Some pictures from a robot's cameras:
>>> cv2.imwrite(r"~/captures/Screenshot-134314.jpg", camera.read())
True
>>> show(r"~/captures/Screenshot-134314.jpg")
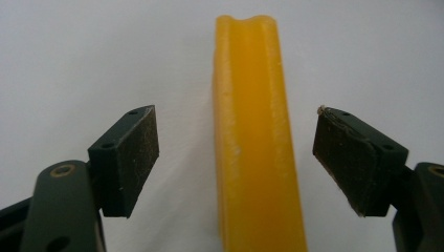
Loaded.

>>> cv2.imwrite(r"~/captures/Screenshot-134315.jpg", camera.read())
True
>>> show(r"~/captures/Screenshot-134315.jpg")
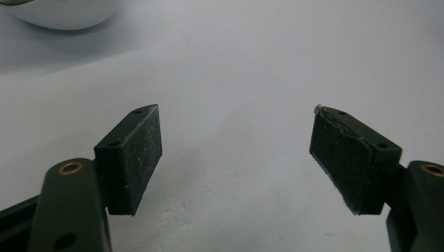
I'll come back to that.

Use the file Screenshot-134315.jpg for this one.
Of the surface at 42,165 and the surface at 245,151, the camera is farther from the surface at 245,151.
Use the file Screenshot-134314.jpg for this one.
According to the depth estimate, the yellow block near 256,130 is 92 mm from the camera.
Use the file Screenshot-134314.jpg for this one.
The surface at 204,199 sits 149 mm from the camera.
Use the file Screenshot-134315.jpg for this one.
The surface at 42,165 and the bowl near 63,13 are 92 mm apart.
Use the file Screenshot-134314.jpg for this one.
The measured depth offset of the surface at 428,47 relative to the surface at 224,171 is 100 mm.
